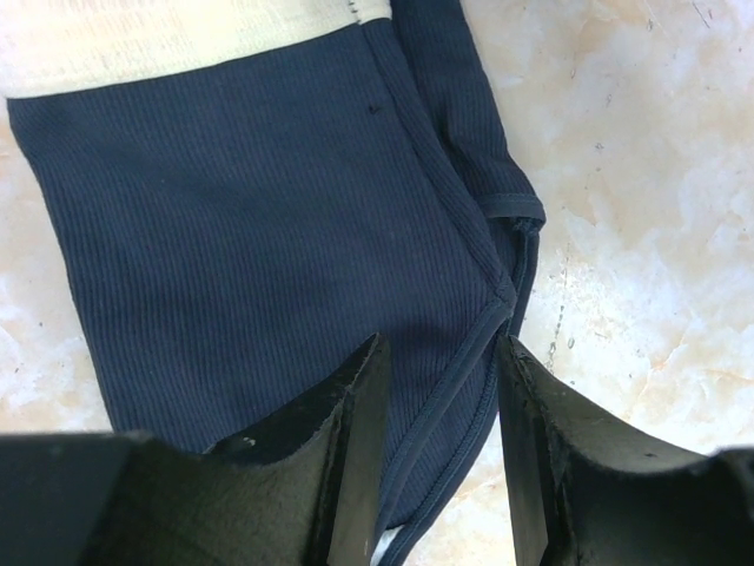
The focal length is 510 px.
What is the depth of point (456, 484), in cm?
19.9
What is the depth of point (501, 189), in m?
0.185
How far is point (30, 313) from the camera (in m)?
0.175
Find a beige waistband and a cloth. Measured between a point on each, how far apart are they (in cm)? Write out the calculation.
Beige waistband: at (60, 46), depth ≈ 16.2 cm
Cloth: at (296, 211), depth ≈ 17.7 cm
Gap across the image ≈ 8.9 cm
Depth gap = 17.7 - 16.2 = 1.5 cm
Distance = √(gap across the image² + depth gap²) = √(8.9² + 1.5²) = 9.0 cm
